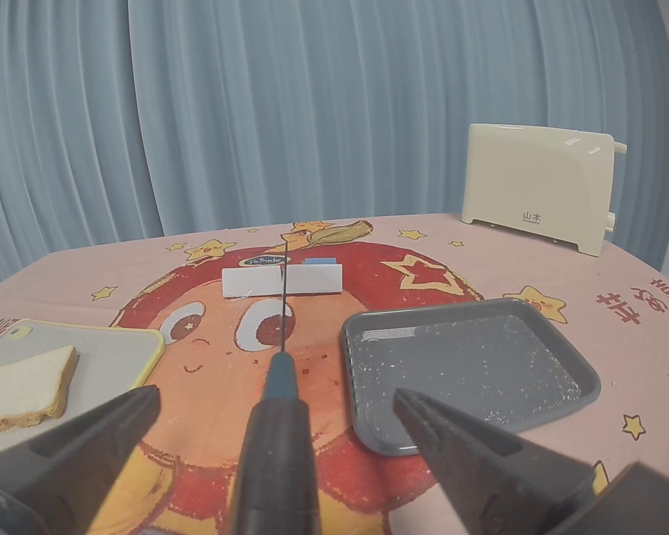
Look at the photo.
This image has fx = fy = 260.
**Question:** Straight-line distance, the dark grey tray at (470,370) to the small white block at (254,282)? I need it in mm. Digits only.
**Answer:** 190

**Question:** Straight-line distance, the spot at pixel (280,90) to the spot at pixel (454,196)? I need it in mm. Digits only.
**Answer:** 756

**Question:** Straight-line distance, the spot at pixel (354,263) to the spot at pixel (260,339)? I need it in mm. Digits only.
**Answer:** 152

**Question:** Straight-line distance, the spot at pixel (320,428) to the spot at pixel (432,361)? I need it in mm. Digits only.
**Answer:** 83

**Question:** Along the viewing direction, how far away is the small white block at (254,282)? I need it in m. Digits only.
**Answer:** 0.240

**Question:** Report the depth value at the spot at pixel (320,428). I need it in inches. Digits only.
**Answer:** 5.0

